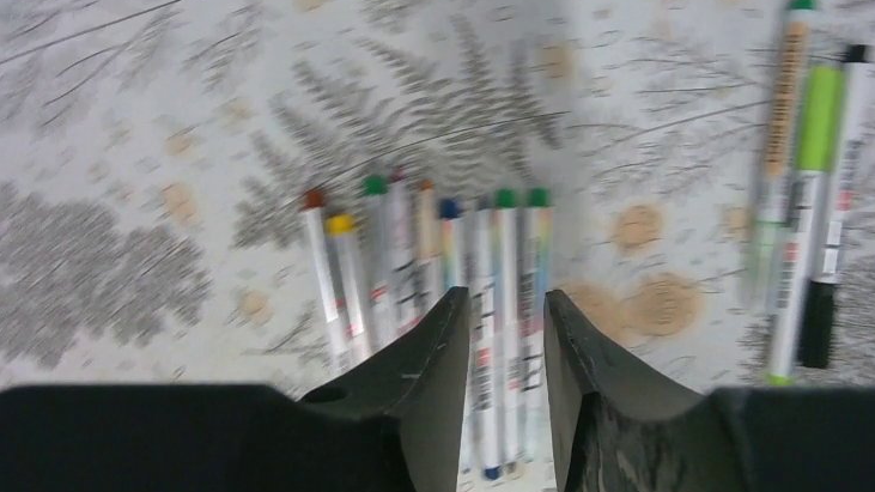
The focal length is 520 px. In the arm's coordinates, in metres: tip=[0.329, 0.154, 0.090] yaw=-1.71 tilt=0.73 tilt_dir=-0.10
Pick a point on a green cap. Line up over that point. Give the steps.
Green cap: at (824, 82)
Spot straight below the gripper: (516, 254)
Offset right in the image: about 0.126 m
Offset up in the image: about 0.071 m
Image right, in the arm's axes = (cos(yaw), sin(yaw)) = (cos(-1.71), sin(-1.71)) = (-0.139, -0.990)
Image up, in the arm's axes = (-sin(yaw), cos(yaw)) = (0.990, -0.139)
Move = offset right * image right + offset up * image up = 0.126 * (-0.139, -0.990) + 0.071 * (0.990, -0.139) = (0.053, -0.135) m
New position = tip + move = (0.329, 0.154) + (0.053, -0.135) = (0.382, 0.019) m
Distance to move = sqrt(0.053^2 + (-0.135)^2) = 0.145 m
Lined up before moving (within 0.02 m)? 0.145 >= 0.02, so no
